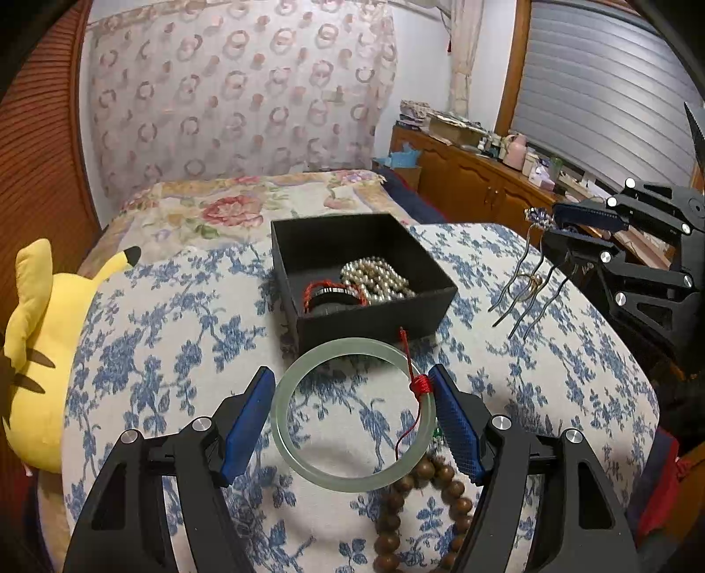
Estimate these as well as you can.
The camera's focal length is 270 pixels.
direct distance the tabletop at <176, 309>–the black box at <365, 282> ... 19 cm.
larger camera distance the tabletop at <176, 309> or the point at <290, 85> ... The point at <290, 85>.
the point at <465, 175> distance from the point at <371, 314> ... 166 cm.
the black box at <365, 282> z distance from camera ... 27 cm.
